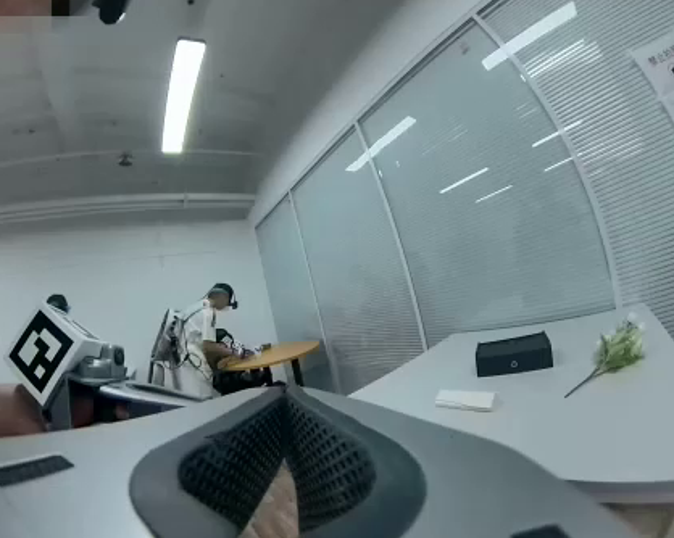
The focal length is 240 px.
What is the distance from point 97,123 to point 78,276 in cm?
198.8

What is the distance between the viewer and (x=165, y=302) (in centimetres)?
261.0

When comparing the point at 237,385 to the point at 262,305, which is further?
the point at 262,305

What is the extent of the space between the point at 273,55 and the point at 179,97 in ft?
4.181

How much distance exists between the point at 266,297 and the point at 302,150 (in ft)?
6.680

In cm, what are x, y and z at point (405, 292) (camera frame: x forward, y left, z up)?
(173.7, -48.3, -16.3)

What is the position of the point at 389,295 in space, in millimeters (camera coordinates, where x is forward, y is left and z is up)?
(1846, -392, -197)

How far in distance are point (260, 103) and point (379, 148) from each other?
1.956m

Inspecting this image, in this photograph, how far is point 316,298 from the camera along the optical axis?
99.48 inches

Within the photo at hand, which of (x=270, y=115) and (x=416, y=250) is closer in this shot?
(x=416, y=250)

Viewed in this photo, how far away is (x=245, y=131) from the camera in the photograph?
300.4 cm

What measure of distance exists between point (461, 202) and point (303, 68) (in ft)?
7.182

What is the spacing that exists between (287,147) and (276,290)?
1.811m

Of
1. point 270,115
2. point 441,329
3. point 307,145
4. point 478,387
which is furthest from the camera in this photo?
point 270,115

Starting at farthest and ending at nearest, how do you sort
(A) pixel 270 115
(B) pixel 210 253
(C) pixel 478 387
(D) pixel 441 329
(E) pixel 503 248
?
(B) pixel 210 253
(A) pixel 270 115
(D) pixel 441 329
(E) pixel 503 248
(C) pixel 478 387

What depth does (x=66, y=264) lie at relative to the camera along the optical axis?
6.384 feet

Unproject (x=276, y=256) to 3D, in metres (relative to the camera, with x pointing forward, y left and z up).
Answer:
(3.073, 0.772, 0.156)

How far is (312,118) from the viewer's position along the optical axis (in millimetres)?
2215

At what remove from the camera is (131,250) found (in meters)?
2.503

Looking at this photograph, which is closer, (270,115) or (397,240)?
(397,240)

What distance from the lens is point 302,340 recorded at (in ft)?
9.249

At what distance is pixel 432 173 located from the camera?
1488mm

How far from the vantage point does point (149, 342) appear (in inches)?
93.28
